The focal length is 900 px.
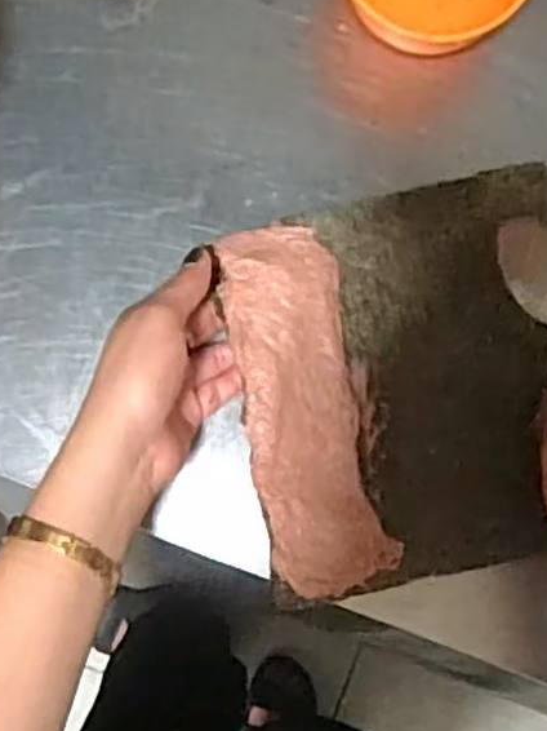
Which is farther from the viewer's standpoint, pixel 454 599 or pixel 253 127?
pixel 253 127

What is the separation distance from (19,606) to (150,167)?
273 mm

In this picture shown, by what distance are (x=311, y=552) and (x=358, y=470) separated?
0.167ft

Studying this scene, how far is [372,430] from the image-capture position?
1.637 ft

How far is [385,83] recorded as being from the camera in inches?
21.52

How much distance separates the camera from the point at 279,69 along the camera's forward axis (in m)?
0.549

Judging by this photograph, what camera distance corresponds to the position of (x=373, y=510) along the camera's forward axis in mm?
481

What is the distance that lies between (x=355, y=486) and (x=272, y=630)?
83.9 centimetres

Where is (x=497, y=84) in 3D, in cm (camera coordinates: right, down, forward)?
(12.5, -15.2, 55.1)

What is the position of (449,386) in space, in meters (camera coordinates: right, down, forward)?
(0.095, 0.013, 0.501)

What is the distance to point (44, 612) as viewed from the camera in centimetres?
35.4

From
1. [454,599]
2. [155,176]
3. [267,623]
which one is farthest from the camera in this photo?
[267,623]

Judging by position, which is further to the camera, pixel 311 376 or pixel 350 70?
pixel 350 70

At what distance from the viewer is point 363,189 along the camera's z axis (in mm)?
532

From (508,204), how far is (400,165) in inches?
2.84

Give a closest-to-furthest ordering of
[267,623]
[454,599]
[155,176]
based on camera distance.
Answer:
1. [454,599]
2. [155,176]
3. [267,623]

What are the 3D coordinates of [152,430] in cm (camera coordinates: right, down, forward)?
(-5.4, 3.0, 40.5)

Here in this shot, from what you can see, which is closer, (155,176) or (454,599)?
(454,599)

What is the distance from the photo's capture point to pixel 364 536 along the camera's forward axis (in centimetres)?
47.4

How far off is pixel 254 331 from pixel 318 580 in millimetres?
134

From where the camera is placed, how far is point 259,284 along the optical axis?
48.2 cm

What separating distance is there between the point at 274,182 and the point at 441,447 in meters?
0.174

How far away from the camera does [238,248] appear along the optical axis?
1.588 feet
